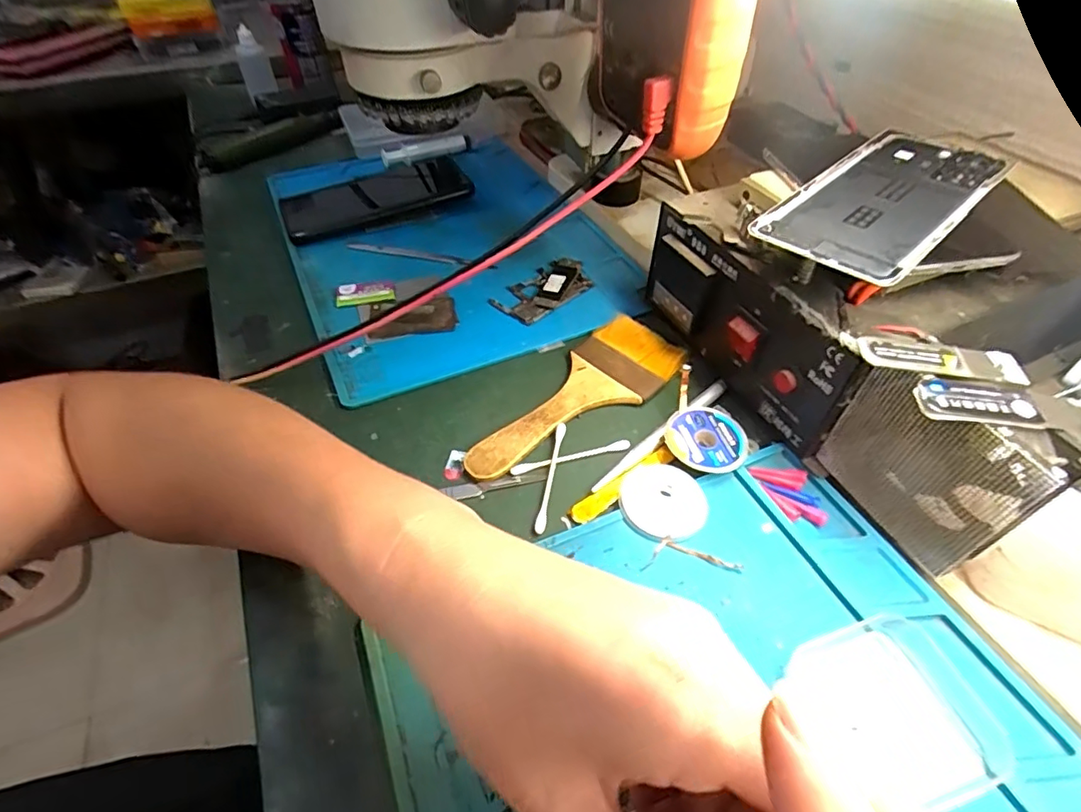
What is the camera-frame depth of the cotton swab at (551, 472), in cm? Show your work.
Edge pixels: (563, 423), (537, 535)
Actual size parallel to the image plane ≈ 6.4 cm
Size in pixels = sqrt((563 - 537)^2 + (535 - 423)^2) = 115 px
Focal length ≈ 540 px
Depth = focal length * actual size / size in pixels = 540 * 6.4 / 115 = 30.1 cm
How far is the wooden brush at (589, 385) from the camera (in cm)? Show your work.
Edge pixels: (472, 478), (658, 335)
Actual size parallel to the image plane ≈ 14.6 cm
Size in pixels = sqrt((658 - 472)^2 + (478 - 335)^2) = 235 px
Depth = focal length * actual size / size in pixels = 540 * 14.6 / 235 = 33.5 cm
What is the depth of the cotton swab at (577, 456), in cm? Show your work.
Edge pixels: (509, 472), (630, 443)
Actual size parallel to the image plane ≈ 7.1 cm
Size in pixels = sqrt((630 - 509)^2 + (472 - 443)^2) = 124 px
Depth = focal length * actual size / size in pixels = 540 * 7.1 / 124 = 30.9 cm
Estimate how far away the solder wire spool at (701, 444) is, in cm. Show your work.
Edge pixels: (664, 440), (748, 440)
Actual size parallel to the image plane ≈ 4.8 cm
Size in pixels = 748 - 664 = 84 px
Depth = focal length * actual size / size in pixels = 540 * 4.8 / 84 = 30.9 cm
